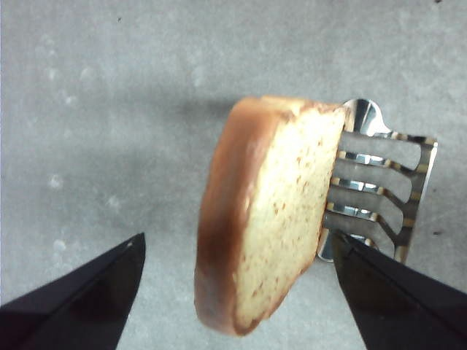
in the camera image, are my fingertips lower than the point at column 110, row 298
No.
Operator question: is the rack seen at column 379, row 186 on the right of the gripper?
Yes.
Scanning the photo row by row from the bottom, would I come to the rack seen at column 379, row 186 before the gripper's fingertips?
No.
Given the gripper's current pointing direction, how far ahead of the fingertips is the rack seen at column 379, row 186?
About 9.8cm, forward only.
